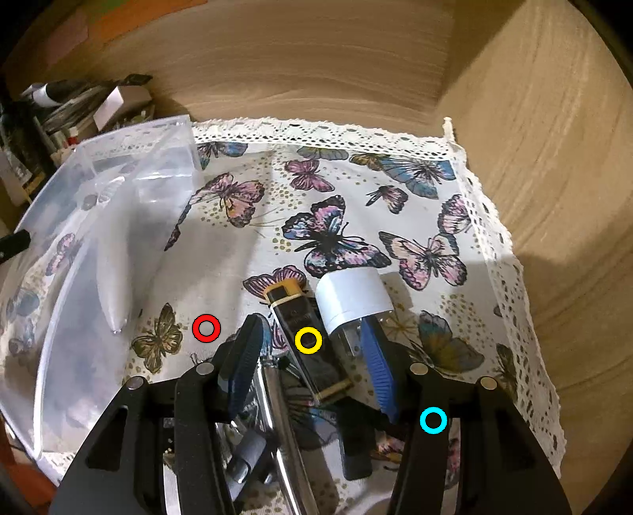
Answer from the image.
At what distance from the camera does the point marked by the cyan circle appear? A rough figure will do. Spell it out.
Five centimetres
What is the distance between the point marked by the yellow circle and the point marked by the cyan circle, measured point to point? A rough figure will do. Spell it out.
Eight centimetres
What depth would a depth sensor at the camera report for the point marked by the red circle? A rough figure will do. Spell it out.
Fourteen centimetres
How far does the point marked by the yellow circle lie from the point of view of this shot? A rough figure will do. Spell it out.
Thirteen centimetres
